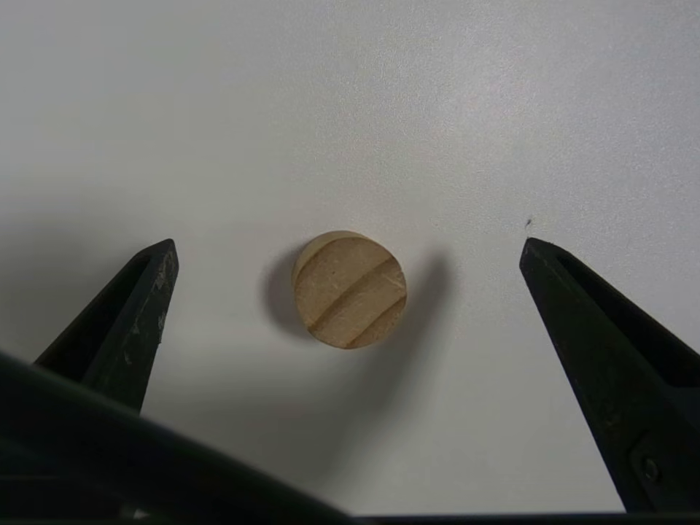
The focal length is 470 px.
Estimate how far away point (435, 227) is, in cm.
15.2
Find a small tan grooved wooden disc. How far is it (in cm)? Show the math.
Location: (349, 290)
Edge pixels: (337, 231), (360, 346)
Apparent span = √((360 - 337)² + (346 - 231)²) = 117 px
Physical span ≈ 3.3 cm
Distance = focal length · physical span / apparent span = 470 · 3.3 / 117 = 13.3 cm
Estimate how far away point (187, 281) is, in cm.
14.9
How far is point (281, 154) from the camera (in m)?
0.14
